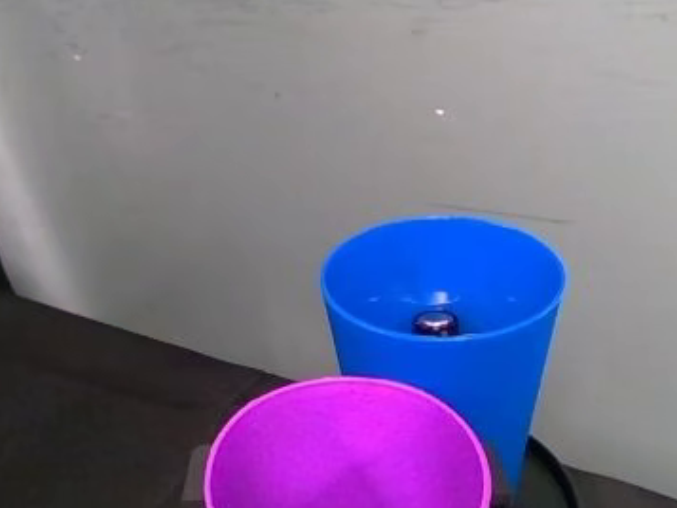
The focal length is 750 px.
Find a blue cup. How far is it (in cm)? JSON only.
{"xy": [476, 270], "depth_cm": 23.8}
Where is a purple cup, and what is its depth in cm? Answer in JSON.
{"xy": [347, 484], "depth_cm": 14.7}
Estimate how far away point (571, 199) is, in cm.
59.9
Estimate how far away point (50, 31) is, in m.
0.790
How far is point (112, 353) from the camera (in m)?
0.464
